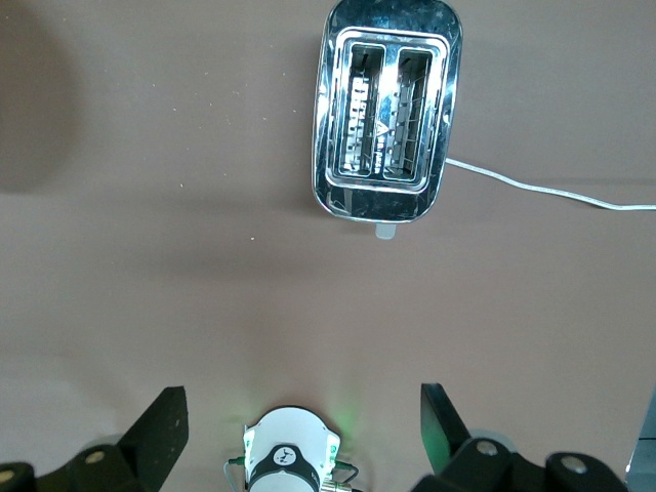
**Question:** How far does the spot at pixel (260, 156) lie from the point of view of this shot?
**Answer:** 63.0 cm

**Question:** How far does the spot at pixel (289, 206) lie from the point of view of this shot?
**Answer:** 65.2 cm

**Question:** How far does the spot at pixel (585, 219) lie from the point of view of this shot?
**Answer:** 64.4 cm

